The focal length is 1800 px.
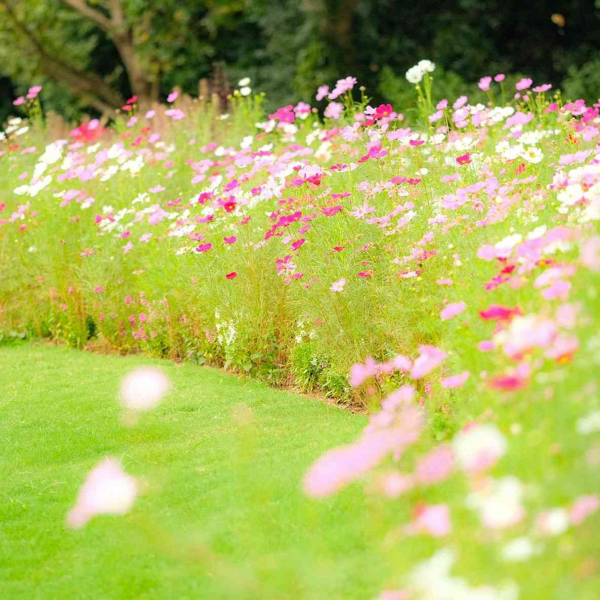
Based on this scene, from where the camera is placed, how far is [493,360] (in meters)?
5.42

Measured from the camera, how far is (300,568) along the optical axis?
424 centimetres

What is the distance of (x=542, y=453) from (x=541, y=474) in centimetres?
5

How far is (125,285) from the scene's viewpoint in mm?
13602

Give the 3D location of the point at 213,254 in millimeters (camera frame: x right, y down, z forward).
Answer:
(-562, -299, 11750)

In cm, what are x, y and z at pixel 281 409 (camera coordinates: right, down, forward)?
(-10, 59, 972)

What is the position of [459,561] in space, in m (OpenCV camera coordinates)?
(0.29, 0.47, 3.26)

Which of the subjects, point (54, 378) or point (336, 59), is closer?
point (54, 378)

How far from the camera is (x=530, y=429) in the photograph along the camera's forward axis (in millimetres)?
3783

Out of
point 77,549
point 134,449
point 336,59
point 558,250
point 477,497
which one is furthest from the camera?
point 336,59

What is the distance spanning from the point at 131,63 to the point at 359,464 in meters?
32.3

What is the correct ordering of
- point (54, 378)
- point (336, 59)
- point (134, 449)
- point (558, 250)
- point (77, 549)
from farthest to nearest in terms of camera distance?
point (336, 59), point (54, 378), point (134, 449), point (77, 549), point (558, 250)

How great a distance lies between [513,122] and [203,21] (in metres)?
24.9

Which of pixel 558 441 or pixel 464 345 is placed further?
pixel 464 345

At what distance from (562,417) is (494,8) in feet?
95.3

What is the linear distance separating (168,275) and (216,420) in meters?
2.92

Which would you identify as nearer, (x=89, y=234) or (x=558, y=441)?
(x=558, y=441)

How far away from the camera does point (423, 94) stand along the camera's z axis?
27828 mm

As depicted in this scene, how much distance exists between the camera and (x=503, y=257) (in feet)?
18.7

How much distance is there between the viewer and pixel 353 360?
31.8 ft

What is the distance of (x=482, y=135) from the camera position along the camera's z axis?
11.6 m

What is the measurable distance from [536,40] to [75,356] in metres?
19.9

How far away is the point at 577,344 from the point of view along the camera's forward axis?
12.0ft
